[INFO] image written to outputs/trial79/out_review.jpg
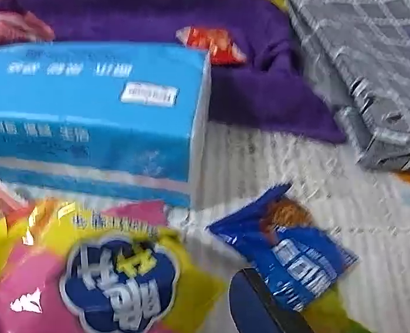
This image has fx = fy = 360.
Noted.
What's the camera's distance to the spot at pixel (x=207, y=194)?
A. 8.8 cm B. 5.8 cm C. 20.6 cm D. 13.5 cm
C
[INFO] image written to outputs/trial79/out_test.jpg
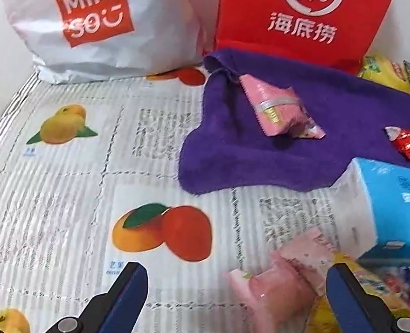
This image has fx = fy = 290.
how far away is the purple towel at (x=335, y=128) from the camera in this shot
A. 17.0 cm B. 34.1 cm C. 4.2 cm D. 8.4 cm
B
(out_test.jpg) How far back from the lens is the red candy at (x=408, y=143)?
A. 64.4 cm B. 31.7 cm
B
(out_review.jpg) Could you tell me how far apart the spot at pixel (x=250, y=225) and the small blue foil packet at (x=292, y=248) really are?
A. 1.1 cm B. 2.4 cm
B
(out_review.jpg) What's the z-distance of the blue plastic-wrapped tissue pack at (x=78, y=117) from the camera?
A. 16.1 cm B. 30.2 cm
A
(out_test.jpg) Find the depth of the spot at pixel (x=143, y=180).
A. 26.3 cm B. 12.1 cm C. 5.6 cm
A
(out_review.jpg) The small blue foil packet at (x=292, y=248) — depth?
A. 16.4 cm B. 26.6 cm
A
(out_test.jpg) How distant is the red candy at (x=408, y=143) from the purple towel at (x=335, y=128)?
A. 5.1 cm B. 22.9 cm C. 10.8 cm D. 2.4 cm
C
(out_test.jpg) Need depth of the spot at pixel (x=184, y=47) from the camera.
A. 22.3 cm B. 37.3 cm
B
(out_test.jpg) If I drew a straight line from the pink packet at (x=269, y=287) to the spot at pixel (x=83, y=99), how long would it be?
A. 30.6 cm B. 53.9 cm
A
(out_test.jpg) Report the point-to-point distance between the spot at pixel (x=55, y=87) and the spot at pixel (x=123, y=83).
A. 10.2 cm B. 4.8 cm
A
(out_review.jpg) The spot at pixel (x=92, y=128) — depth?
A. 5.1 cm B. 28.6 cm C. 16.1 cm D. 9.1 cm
C
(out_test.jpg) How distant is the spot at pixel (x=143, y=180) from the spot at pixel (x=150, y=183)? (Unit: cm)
0.8 cm
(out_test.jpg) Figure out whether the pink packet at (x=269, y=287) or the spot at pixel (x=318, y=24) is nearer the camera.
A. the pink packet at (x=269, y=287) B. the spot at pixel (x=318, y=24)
A
